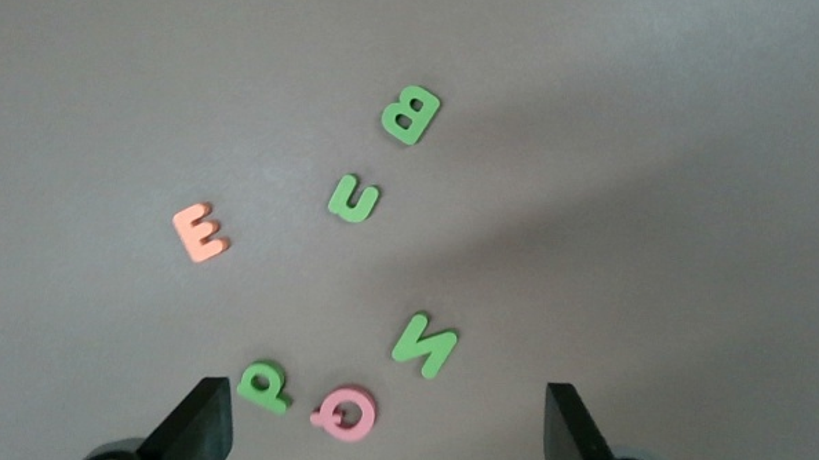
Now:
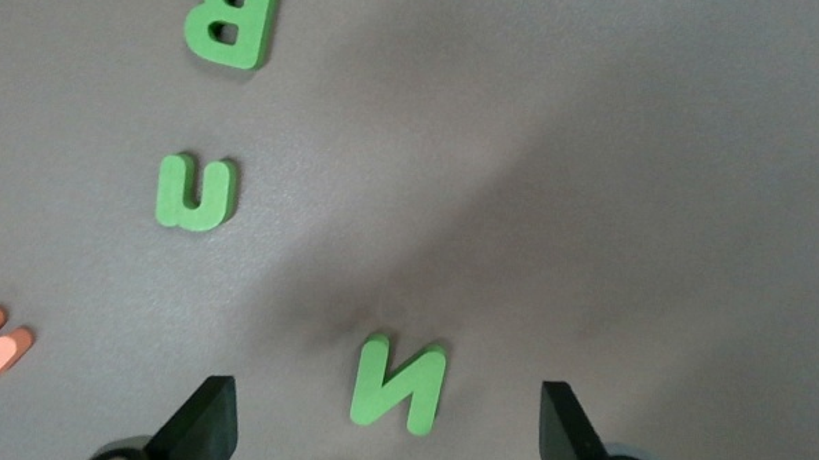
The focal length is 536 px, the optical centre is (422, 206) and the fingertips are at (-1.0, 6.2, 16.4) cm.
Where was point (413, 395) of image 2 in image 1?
[431, 353]
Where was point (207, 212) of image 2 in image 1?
[357, 212]
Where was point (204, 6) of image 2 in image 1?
[397, 104]
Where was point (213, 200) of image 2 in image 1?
[363, 207]
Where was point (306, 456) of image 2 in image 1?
[354, 369]
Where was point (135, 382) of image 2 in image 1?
[275, 292]
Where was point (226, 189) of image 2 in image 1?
[373, 203]
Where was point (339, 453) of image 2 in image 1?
[375, 373]
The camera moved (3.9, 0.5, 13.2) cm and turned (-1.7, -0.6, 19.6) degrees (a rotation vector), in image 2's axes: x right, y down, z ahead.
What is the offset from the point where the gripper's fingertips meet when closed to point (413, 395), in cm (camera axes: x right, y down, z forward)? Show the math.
Same point in image 1: (431, 353)
Lens distortion: small
With the camera's turn undone = (431, 353) rotated by (1.7, 0.6, -19.6) degrees = (482, 324)
Shift in y = 324 - 395 = -71 px
Pixels from centre = 324 - 206 = 118 px
Depth = (focal length · move down - pixels from centre · move ahead) / shift = (536 · 0.5 - 118 · 13.2) / (-71) = (268 - 1557.6) / (-71) = -1289.6 / (-71) = 18.2 cm
Right of the camera = (x - centre x) · depth / focal length = (413 - 422) · 18.2 / 536 = -0.3 cm
Down from the camera = (y - centre y) · depth / focal length = (395 - 206) · 18.2 / 536 = 6.4 cm
Offset = (right, down, depth) - fingertips = (-0.3, 6.4, 18.2) - (-1.0, 6.2, 16.4) = (0.7, 0.2, 1.8) cm
If I closed now, would that point be between the fingertips? no
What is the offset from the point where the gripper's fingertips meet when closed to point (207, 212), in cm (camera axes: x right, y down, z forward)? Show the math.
Same point in image 1: (357, 212)
Lens distortion: small
With the camera's turn undone = (357, 212) rotated by (1.7, 0.6, -19.6) degrees = (366, 217)
Shift in x = 366 - 207 = 159 px
Pixels from centre = 366 - 422 = -56 px
Depth = (focal length · move right - pixels from centre · move ahead) / shift = (536 · 3.9 - (-56) · 13.2) / 159 = (2090.4 - (-739.2)) / 159 = 2829.6 / 159 = 17.8 cm
Right of the camera = (x - centre x) · depth / focal length = (207 - 422) · 17.8 / 536 = -7.1 cm
Down from the camera = (y - centre y) · depth / focal length = (212 - 206) · 17.8 / 536 = 0.2 cm
Offset = (right, down, depth) - fingertips = (-7.1, 0.2, 17.8) - (-1.0, 6.2, 16.4) = (-6.1, -6.0, 1.4) cm
If I closed now, would that point be between the fingertips? no
